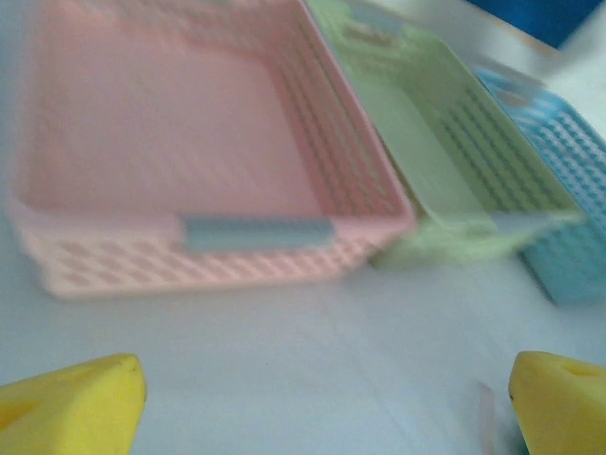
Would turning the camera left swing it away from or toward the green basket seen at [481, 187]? away from
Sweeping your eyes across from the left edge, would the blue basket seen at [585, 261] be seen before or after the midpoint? after
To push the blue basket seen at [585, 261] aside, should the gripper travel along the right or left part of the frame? right
